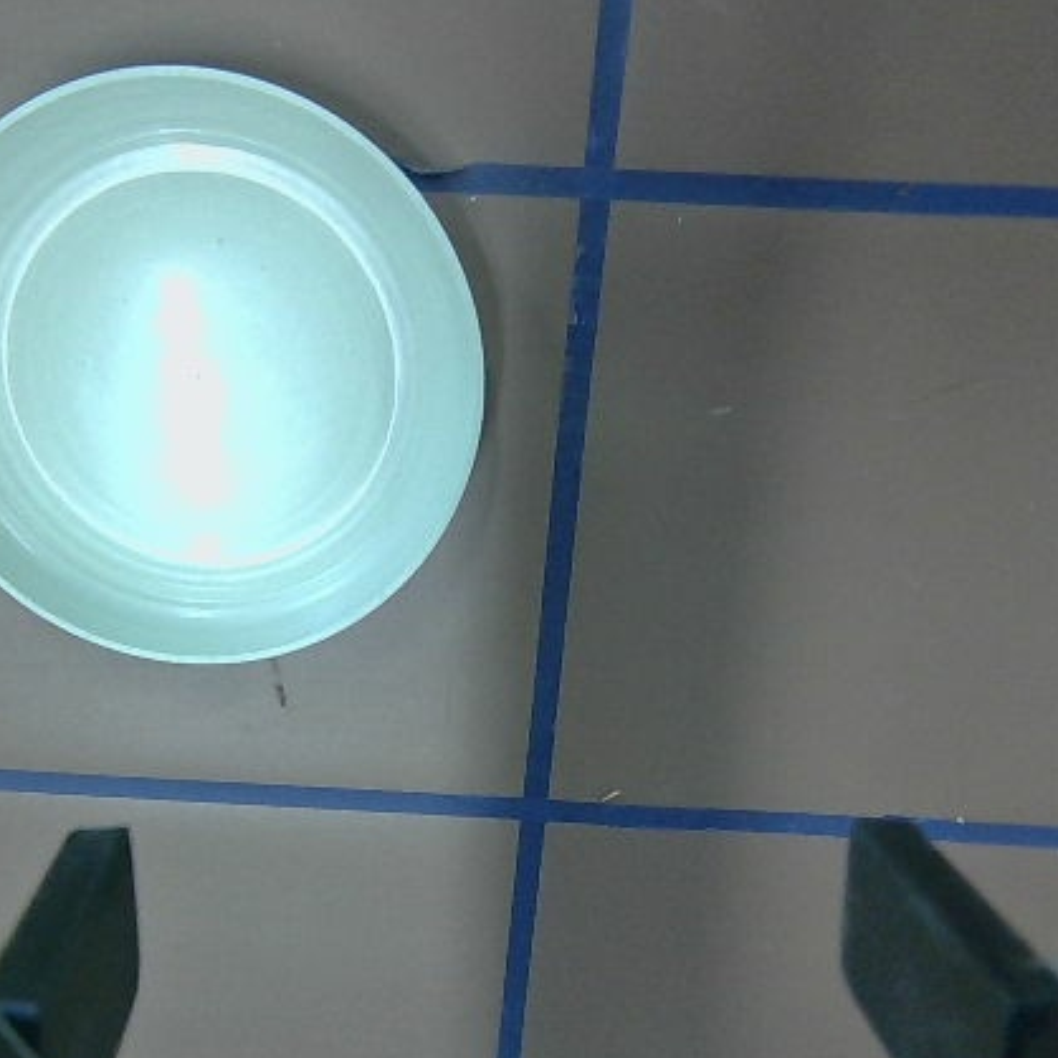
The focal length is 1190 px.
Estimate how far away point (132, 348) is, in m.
0.404
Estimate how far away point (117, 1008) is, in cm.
13.6
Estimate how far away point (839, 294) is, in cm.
39.6
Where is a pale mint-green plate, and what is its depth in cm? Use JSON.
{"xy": [188, 353], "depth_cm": 40.4}
